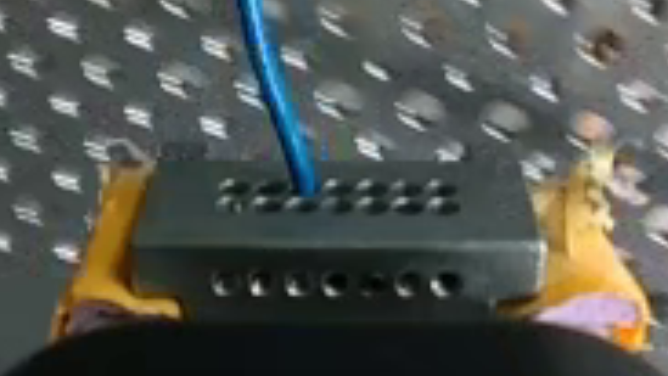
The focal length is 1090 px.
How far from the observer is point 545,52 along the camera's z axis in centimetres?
25.3

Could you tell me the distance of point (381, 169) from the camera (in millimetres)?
126

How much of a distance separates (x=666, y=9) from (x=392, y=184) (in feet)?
0.476

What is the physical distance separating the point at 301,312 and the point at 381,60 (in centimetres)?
15.2

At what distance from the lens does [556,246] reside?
0.400ft

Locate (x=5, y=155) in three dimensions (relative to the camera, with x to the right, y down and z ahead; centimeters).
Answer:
(-8.8, -0.9, 29.1)

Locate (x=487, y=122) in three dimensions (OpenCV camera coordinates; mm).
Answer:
(37, -16, 261)

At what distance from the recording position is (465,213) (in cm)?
11.8

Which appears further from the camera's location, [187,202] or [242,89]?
[242,89]

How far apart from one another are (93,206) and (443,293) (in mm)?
190

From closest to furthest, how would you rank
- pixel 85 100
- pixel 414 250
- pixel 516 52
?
1. pixel 414 250
2. pixel 516 52
3. pixel 85 100

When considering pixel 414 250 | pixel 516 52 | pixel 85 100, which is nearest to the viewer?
pixel 414 250

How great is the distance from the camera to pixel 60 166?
0.289 m

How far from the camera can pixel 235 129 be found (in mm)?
276

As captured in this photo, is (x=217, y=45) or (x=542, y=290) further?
(x=217, y=45)

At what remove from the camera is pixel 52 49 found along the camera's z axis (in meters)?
0.279

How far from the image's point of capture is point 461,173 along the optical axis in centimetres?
12.5

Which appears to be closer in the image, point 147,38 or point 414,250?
point 414,250

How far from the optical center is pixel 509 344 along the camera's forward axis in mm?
87

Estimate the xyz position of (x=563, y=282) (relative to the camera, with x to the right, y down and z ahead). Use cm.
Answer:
(2.5, 1.0, 11.7)

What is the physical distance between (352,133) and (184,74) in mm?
45

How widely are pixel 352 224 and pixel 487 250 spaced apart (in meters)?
0.015

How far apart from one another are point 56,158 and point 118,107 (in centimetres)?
2.3
